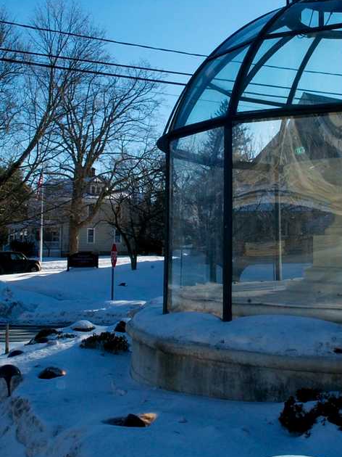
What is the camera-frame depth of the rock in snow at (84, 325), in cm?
946.9
